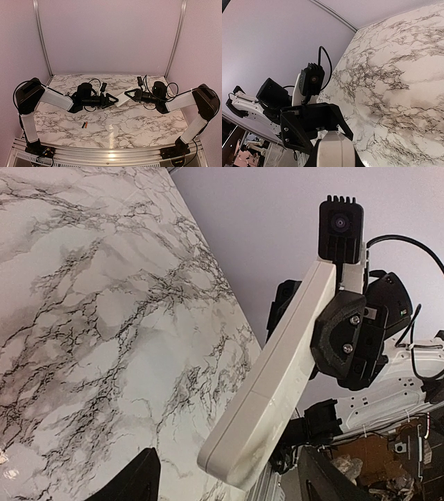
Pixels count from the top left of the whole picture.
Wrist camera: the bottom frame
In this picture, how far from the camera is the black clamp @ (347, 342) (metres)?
Its depth is about 0.154 m.
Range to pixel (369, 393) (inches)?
15.7 in or so.
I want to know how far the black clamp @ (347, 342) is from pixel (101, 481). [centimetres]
Roughly 22.4 cm in a straight line.
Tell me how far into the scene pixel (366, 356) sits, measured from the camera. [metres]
The depth is 0.166 m.
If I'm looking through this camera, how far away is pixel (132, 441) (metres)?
It's roughly 0.198 m from the lens.
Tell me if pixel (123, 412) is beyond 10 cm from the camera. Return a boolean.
True
